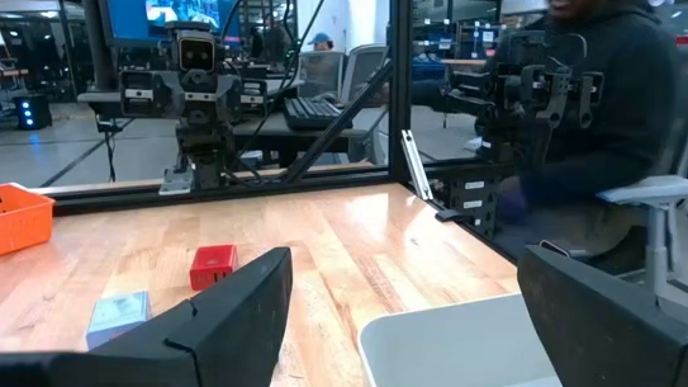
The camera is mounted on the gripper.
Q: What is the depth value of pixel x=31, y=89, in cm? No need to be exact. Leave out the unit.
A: 446
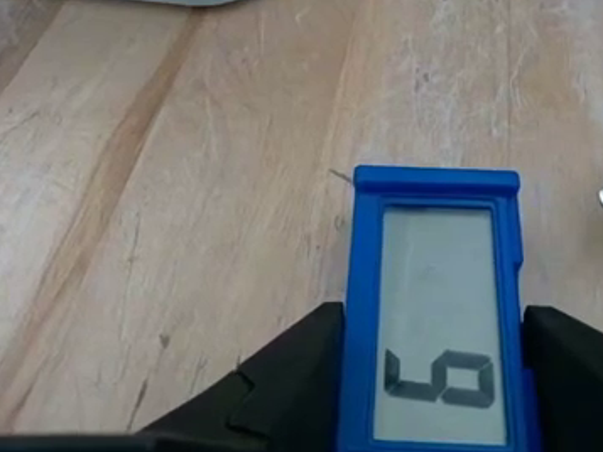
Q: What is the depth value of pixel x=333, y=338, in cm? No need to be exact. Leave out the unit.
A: 9
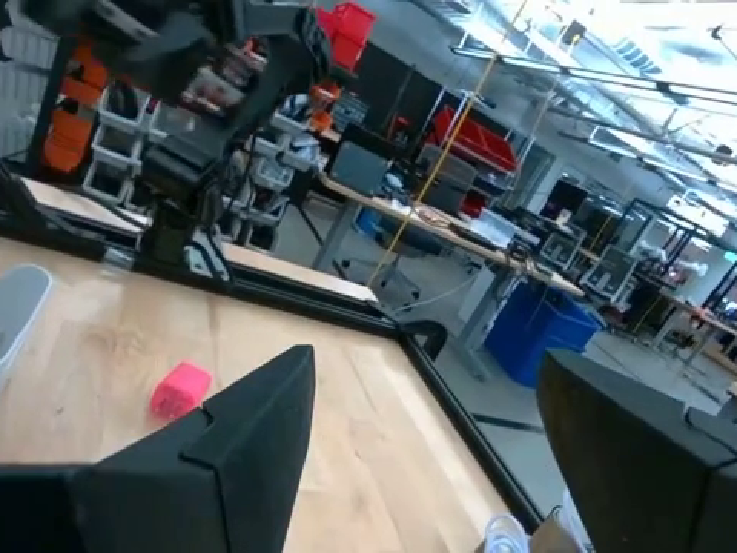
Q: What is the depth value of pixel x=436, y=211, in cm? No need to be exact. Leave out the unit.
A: 292
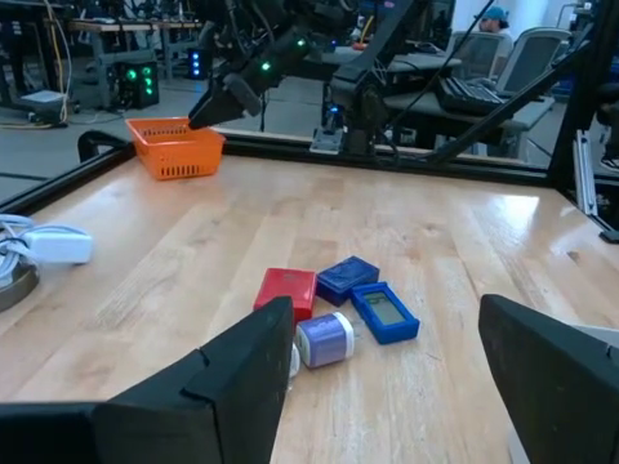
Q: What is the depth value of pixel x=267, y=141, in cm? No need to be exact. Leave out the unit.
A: 79
